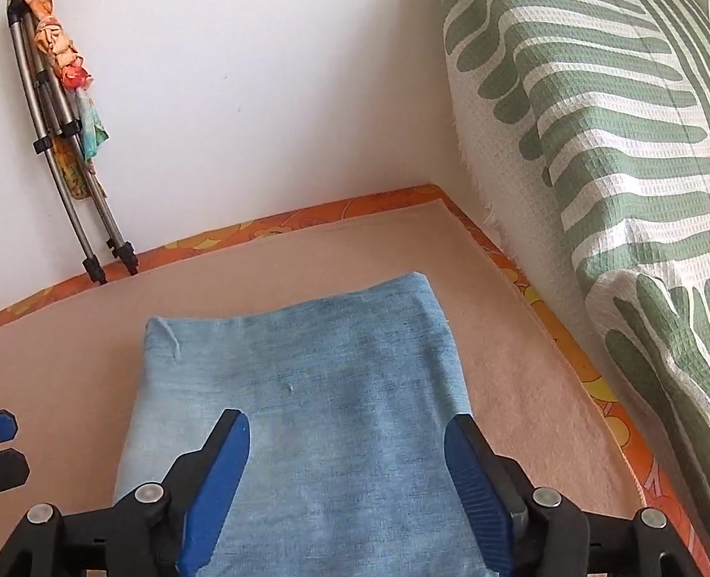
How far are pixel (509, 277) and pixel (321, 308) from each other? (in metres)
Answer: 0.236 metres.
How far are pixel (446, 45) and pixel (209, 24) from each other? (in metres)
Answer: 0.333 metres.
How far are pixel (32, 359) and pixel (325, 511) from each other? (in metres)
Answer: 0.510 metres.
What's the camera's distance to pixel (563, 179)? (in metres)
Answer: 0.361 metres.
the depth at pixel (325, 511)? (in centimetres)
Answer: 20.7 centimetres.
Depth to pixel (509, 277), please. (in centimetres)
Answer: 43.0 centimetres.
